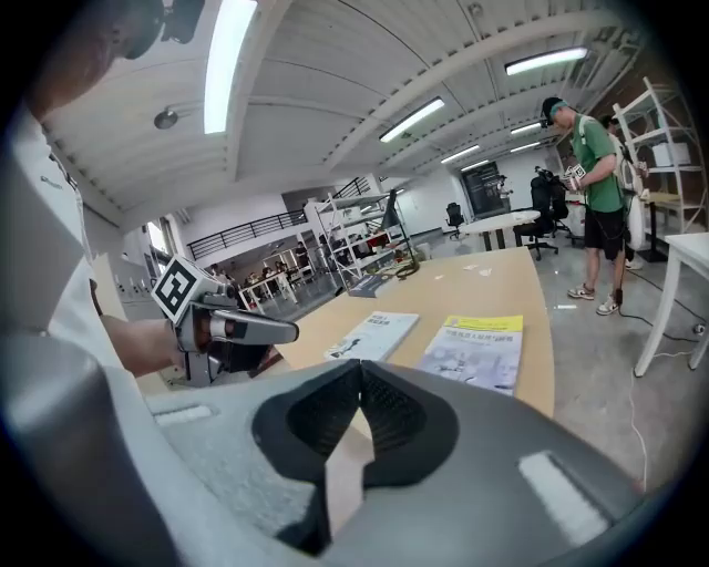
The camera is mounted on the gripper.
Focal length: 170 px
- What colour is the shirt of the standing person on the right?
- Green
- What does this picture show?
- A fisheye view over a gripper shows books on a wooden table in a large, bright workspace, with people standing and sitting in the background.
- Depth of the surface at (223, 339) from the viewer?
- 0.159 m
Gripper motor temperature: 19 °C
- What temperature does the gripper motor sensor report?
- 19 °C
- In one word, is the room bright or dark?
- Bright
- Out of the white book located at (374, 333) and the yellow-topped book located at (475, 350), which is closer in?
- the yellow-topped book
